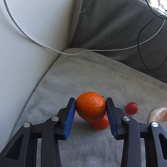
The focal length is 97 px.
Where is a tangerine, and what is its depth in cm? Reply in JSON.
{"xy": [90, 106], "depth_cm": 10.6}
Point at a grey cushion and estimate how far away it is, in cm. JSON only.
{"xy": [92, 73], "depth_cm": 22.0}
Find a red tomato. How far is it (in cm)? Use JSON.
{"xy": [100, 122], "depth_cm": 12.3}
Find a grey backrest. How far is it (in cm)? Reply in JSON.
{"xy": [124, 25], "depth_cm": 21.7}
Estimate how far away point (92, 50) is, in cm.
27.7
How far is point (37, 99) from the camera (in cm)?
14.5
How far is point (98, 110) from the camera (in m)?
0.106
